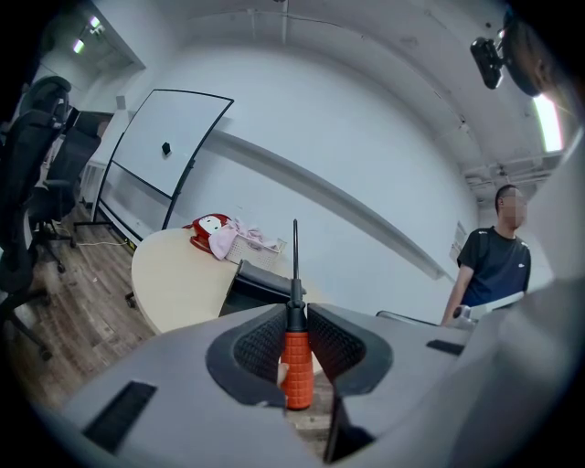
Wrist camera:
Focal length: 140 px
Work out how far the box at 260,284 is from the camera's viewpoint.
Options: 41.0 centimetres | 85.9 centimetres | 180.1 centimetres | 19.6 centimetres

41.0 centimetres

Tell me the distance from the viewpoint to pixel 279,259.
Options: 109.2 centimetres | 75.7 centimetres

109.2 centimetres

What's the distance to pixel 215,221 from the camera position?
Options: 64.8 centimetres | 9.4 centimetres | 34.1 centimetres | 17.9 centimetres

64.8 centimetres

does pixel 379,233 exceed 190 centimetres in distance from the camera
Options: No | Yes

No

